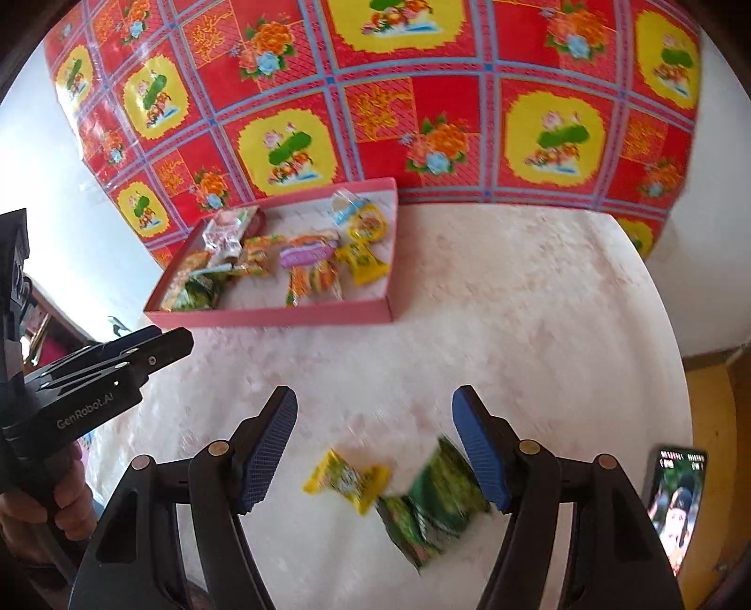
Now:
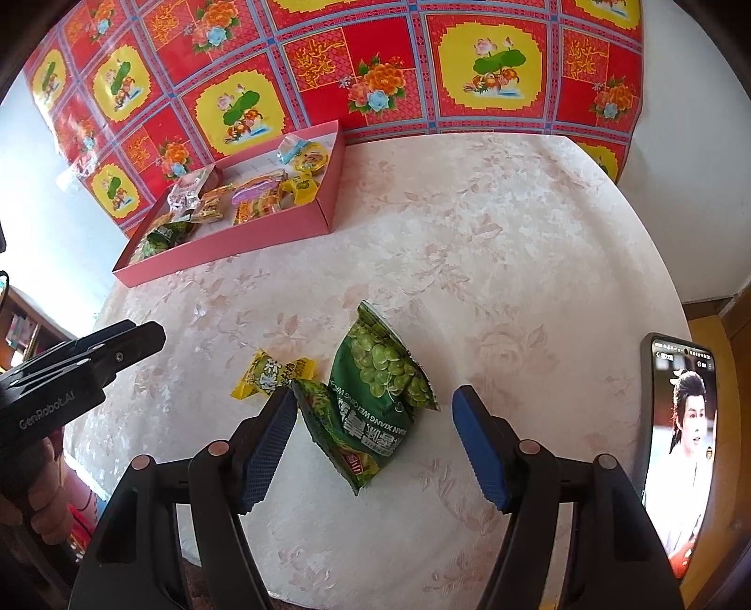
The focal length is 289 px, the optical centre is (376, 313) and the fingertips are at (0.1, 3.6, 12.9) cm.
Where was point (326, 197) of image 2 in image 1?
[391, 284]
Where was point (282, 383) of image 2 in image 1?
[362, 491]
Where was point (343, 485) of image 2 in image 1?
[406, 566]
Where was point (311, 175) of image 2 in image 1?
[369, 247]
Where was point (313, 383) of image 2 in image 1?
[394, 498]
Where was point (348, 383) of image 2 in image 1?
[426, 501]
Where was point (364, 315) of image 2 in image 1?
[445, 447]
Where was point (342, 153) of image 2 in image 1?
[397, 219]
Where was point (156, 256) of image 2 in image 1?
[195, 312]
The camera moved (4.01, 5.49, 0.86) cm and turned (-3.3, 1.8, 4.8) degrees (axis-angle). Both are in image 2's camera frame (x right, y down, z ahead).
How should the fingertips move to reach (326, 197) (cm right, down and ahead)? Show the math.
Match in image 1: (391, 284)
Lens distortion: too large to triangulate
Depth by eye ≈ 20.4 cm
Right of the camera ≈ -3.7 cm
Down from the camera ≈ -8.8 cm
From the fingertips = (right, down, depth) − fingertips = (-3.7, -8.8, 20.4) − (0.1, 3.6, 12.9) = (-3.8, -12.4, 7.5) cm
Is that point where the fingertips would close? no
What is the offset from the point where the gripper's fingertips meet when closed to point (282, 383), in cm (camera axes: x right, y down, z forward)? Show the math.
Match in image 1: (362, 491)
Lens distortion: too large to triangulate
Depth by eye ≈ 13.1 cm
Right of the camera ≈ -4.5 cm
Down from the camera ≈ 3.3 cm
From the fingertips = (right, down, depth) − fingertips = (-4.5, 3.3, 13.1) − (0.1, 3.6, 12.9) = (-4.6, -0.3, 0.2) cm
Is that point where the fingertips would close? maybe
